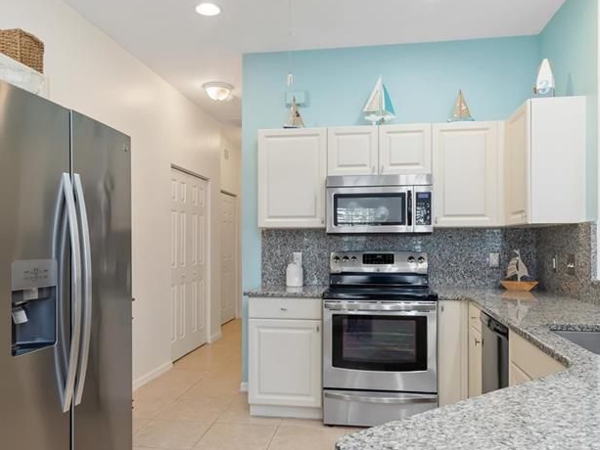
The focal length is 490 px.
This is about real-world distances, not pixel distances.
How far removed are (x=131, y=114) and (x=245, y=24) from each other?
1198 mm

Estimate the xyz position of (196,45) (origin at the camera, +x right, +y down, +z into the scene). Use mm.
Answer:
(-797, -1376, 3794)

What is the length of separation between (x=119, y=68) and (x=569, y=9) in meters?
3.12

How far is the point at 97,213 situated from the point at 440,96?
276 centimetres

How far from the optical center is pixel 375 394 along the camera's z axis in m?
3.17

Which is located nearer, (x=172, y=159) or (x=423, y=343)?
(x=423, y=343)

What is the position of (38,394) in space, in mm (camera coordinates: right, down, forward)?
(-911, 592, 1692)

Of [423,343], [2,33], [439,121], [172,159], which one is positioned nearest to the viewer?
[2,33]

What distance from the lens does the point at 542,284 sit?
3.54 metres

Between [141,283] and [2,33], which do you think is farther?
[141,283]

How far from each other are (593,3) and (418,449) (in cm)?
290

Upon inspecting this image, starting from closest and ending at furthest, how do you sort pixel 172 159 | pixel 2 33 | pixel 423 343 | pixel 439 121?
pixel 2 33 → pixel 423 343 → pixel 439 121 → pixel 172 159

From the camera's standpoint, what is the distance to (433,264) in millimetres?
3728

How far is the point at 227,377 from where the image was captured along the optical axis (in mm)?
4353

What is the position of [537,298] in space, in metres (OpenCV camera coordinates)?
(1.44, 0.45, 2.98)

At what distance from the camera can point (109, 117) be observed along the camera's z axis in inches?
142

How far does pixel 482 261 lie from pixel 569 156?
110cm

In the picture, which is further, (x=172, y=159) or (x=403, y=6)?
(x=172, y=159)

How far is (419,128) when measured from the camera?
3.47m

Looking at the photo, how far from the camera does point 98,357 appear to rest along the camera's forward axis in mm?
2039

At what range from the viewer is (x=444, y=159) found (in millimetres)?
3470

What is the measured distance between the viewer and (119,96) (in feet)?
12.4

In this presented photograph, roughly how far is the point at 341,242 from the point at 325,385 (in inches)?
44.4
